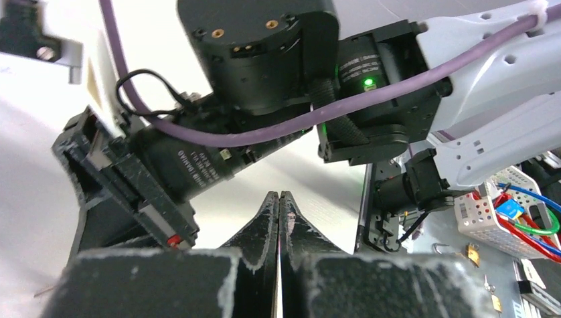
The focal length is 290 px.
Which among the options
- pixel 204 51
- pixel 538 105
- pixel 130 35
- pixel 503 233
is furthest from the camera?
pixel 503 233

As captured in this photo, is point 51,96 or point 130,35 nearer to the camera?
point 51,96

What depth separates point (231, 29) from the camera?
115mm

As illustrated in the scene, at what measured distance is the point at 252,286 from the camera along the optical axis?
4.6 centimetres

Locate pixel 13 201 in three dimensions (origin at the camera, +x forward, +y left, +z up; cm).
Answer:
(25.2, 23.3, -3.7)

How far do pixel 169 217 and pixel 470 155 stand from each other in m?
0.360

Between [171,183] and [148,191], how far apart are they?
15 mm

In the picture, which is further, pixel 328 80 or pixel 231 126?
pixel 231 126

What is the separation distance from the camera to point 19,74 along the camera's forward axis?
0.294 metres

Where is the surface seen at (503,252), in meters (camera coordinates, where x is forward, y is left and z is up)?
(0.688, -0.541, -0.225)

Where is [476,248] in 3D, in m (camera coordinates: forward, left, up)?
(0.630, -0.433, -0.197)

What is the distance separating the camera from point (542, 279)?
74.5 cm

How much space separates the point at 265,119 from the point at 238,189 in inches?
8.42

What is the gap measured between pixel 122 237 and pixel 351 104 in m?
0.170

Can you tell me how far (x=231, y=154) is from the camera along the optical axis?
182mm

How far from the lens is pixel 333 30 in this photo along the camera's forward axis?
12.8 cm

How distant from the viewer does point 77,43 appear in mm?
134

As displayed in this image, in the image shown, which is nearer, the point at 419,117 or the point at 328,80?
the point at 328,80

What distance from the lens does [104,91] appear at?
0.481 feet

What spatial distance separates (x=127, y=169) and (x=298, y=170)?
0.315 meters

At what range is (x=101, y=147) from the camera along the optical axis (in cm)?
15.0

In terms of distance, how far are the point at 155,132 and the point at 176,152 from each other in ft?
0.062

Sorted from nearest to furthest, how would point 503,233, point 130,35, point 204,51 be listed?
point 204,51, point 130,35, point 503,233
